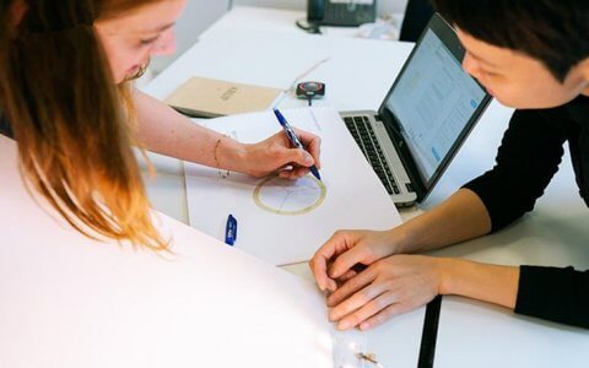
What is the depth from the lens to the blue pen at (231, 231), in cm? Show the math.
Opposite edges: (232, 214), (229, 245)
Physical span across the line of sight ~ 5.0 cm
Span in pixels = sqrt((232 - 229)**2 + (245 - 214)**2) = 31 px
Focal length ~ 600 px
Distance from the camera = focal length * physical span / span in pixels = 600 * 5.0 / 31 = 96.8 cm
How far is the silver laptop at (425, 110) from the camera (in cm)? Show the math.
Opposite edges: (463, 49), (363, 155)
Physical span across the line of sight ~ 27.2 cm
Span in pixels = sqrt((463 - 363)**2 + (155 - 49)**2) = 146 px
Distance from the camera = focal length * physical span / span in pixels = 600 * 27.2 / 146 = 111.8 cm
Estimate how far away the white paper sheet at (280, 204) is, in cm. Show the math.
Opposite edges: (187, 213), (399, 213)
Physical span across the line of sight ~ 36.8 cm
Span in pixels = 399 - 187 = 212 px
Distance from the camera = focal length * physical span / span in pixels = 600 * 36.8 / 212 = 104.2 cm
